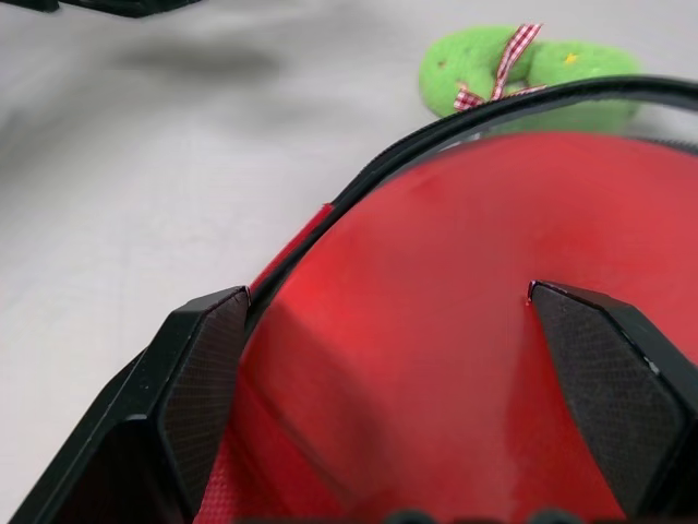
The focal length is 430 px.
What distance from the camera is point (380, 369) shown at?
0.316ft

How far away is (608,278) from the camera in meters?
0.101

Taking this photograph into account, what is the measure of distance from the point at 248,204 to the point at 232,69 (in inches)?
3.68

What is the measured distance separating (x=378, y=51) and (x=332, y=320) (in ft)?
0.544

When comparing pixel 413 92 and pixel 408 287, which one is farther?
pixel 413 92

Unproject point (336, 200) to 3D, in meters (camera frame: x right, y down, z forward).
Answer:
(-0.002, -0.017, 0.122)

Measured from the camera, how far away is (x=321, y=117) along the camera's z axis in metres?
0.195

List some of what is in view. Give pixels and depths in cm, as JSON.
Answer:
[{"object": "table tennis paddle", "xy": [469, 361], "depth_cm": 9.6}]

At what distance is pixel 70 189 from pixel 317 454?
17.4cm

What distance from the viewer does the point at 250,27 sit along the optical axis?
243 millimetres

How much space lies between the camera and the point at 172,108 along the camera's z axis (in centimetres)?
21.4

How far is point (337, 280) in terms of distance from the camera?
0.353 feet

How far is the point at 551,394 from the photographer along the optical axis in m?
0.090

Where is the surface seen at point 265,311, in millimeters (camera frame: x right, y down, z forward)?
(-19, 12, 105)

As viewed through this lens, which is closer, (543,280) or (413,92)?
(543,280)

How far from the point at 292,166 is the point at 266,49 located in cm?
8.9

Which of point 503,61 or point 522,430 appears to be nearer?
point 522,430

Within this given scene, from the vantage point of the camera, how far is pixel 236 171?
185mm
